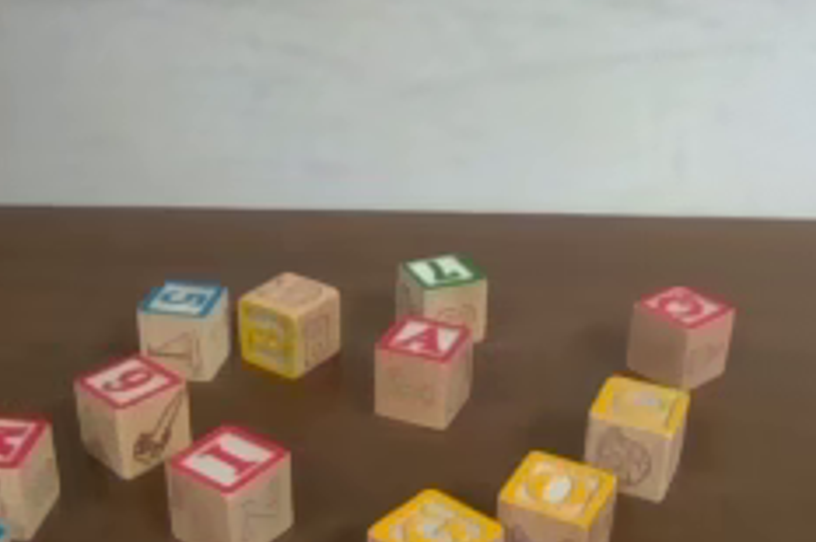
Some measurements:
Prompt: Ignore everything else; how wide is the pale-wood cube located at (134, 428) (cm)? Answer in a sentence.
Response: From the image, the width of the pale-wood cube located at (134, 428) is estimated at 3.9 centimeters.

Prompt: Give me the range from the camera to the pale-wood cube located at (134, 428). Give it in cm. Answer in a sentence.
Response: By my estimate, the pale-wood cube located at (134, 428) is 40.4 centimeters from the camera.

